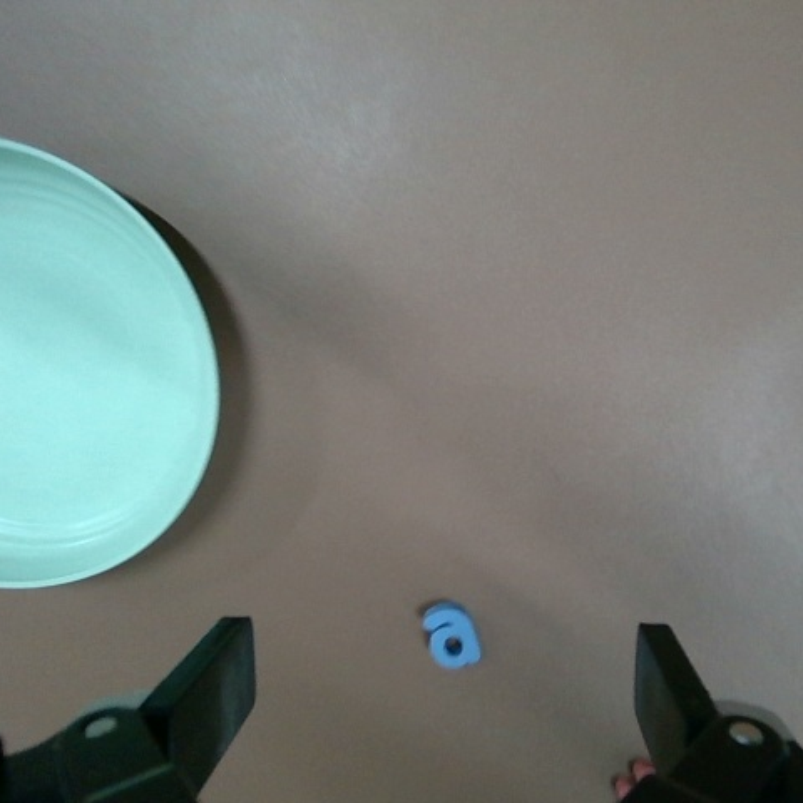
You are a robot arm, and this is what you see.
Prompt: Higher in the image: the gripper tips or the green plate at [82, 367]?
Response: the green plate at [82, 367]

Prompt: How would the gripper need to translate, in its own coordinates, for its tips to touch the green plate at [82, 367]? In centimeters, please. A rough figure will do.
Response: left 18, up 7, forward 14

